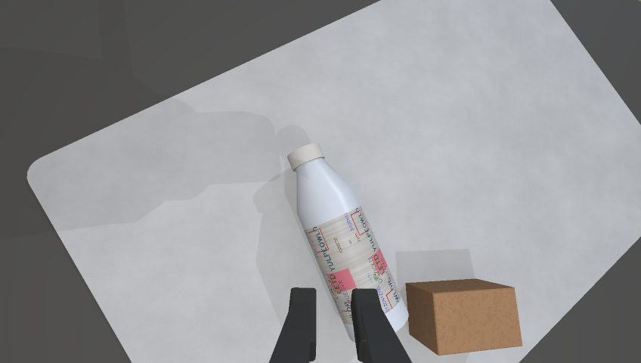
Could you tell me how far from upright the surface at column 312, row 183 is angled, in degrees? 58°
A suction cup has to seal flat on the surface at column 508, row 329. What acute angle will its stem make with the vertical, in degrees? 0°
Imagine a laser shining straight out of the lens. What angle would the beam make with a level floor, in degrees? 76°
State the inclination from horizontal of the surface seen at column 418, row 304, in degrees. 90°
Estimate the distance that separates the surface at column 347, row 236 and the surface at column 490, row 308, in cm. 13.4 centimetres
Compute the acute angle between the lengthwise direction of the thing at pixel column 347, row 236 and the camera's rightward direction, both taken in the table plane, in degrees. 66°
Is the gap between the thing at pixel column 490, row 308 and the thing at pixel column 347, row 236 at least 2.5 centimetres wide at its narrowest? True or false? false
